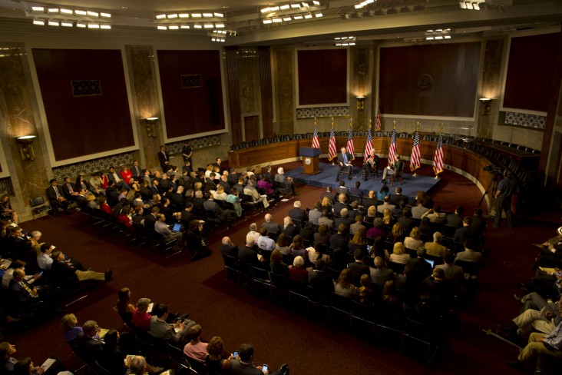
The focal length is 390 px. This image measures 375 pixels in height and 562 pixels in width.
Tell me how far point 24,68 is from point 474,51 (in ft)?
56.4

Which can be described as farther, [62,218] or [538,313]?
[62,218]

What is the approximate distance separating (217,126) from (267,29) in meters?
5.12

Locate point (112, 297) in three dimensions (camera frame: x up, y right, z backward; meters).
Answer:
(-2.14, -3.28, -7.50)

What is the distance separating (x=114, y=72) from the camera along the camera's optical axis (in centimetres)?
1373

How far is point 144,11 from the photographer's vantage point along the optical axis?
11.0 m

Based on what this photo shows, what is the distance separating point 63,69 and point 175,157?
17.4 feet

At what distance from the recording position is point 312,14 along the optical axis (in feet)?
31.6

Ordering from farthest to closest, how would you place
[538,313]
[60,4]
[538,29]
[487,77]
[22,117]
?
[487,77] > [538,29] > [22,117] > [60,4] > [538,313]

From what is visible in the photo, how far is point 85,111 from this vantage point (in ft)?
43.3

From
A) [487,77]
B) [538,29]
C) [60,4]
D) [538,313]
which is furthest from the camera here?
[487,77]

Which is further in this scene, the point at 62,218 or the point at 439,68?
the point at 439,68

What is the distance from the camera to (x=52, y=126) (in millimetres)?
12359

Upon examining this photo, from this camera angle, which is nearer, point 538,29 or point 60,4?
point 60,4

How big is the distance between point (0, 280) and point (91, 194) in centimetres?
452

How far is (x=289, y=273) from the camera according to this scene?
6.57 m

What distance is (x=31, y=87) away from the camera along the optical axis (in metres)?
11.7

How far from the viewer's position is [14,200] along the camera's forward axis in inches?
457

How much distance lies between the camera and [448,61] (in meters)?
17.8

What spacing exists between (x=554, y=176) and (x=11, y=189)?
15978mm

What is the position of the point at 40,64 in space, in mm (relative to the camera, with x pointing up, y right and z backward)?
(3746, -7364, -11812)

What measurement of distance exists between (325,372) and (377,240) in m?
2.44

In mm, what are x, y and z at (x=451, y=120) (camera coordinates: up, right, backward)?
(3154, 8019, -18125)
